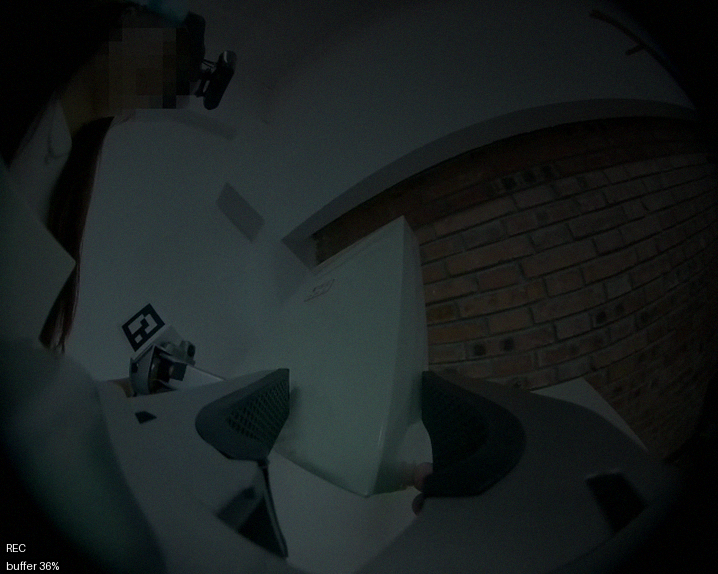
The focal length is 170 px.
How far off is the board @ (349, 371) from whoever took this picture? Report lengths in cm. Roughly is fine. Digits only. 9
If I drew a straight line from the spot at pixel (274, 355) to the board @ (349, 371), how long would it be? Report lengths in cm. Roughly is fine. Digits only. 8
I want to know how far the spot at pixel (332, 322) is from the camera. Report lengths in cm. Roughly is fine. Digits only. 12
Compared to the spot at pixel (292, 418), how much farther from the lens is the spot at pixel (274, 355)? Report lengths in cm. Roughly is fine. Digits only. 5
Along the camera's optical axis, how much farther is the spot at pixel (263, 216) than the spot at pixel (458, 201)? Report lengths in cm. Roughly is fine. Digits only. 16
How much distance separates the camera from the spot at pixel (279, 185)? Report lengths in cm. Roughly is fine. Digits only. 60
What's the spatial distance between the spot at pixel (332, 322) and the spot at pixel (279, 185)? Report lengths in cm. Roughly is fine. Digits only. 71
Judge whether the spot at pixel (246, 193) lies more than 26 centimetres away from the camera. Yep.
